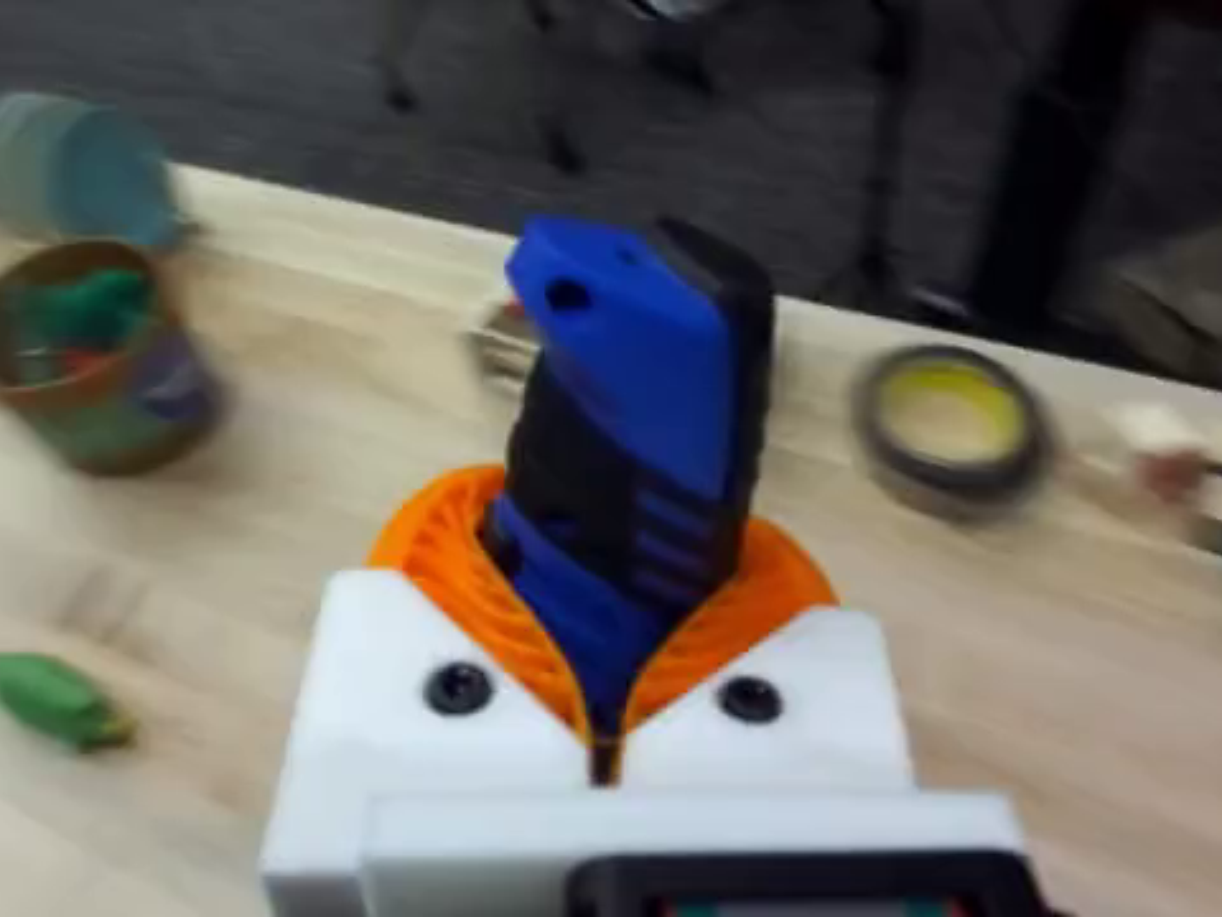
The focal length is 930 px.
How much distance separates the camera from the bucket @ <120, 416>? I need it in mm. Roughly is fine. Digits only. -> 576
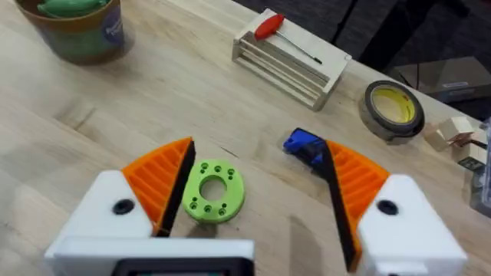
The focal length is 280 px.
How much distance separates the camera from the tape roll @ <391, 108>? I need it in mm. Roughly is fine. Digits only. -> 521
